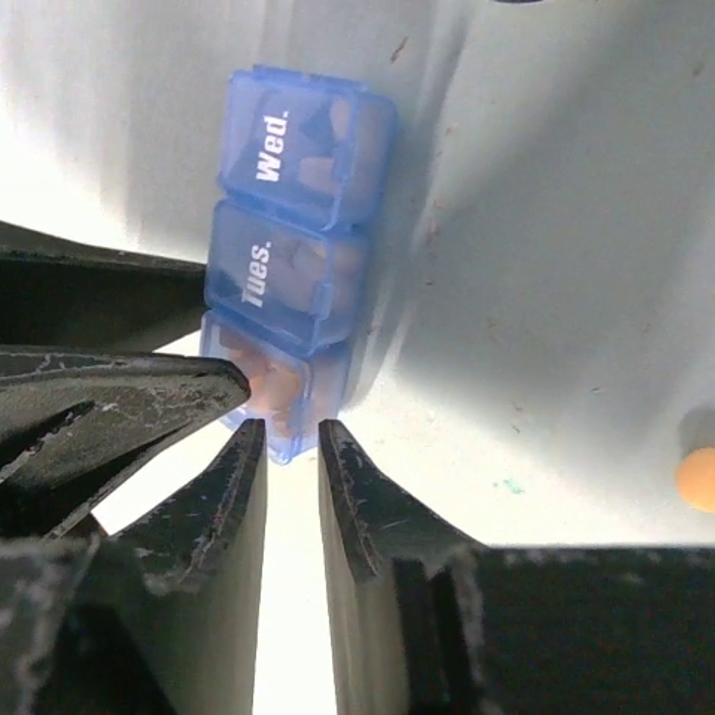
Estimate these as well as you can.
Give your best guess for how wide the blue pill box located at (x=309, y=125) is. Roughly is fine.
0.04 m.
